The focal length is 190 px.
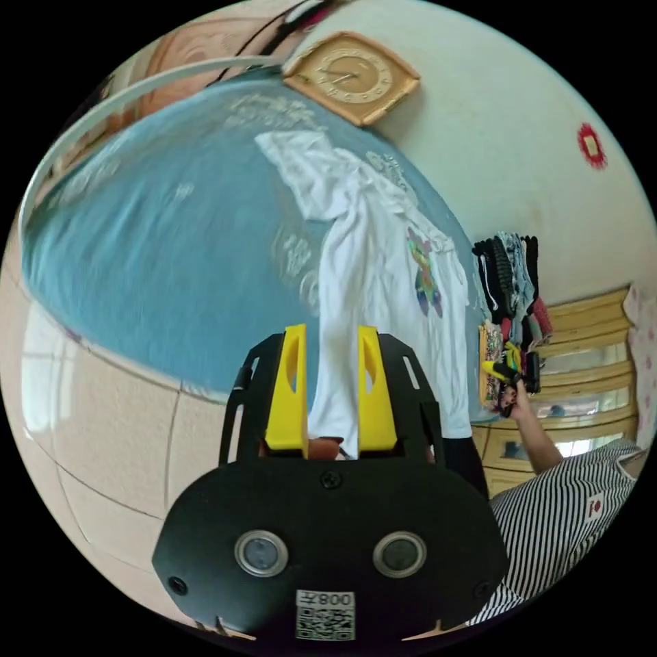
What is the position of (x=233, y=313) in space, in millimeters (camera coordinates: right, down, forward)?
(-104, -22, 193)

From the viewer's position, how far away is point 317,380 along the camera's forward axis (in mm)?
238

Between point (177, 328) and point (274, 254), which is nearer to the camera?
point (177, 328)

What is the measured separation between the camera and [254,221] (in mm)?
221

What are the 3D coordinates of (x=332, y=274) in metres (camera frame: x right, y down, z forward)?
(0.003, -0.085, 0.272)

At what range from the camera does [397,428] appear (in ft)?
0.214

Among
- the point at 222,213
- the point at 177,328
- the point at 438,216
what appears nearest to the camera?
the point at 177,328

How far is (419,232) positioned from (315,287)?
0.448 m

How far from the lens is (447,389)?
44.6 centimetres

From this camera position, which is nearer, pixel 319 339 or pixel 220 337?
pixel 220 337

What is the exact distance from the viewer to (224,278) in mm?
192

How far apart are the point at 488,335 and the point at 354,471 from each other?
955 mm

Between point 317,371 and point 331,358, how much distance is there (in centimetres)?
2.5

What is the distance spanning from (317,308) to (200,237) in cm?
17.4

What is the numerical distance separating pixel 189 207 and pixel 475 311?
1.031 meters

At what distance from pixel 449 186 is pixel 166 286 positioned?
119.3cm

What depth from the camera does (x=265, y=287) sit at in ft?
0.715

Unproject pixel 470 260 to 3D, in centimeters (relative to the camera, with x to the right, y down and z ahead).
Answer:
(77.7, -40.5, 85.4)

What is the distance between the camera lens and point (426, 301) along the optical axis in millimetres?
439

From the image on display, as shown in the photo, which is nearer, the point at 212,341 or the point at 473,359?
the point at 212,341

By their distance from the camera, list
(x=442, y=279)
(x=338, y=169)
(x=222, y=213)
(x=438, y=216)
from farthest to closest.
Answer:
(x=438, y=216)
(x=442, y=279)
(x=338, y=169)
(x=222, y=213)

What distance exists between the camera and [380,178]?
0.432m

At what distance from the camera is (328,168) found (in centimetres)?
31.8
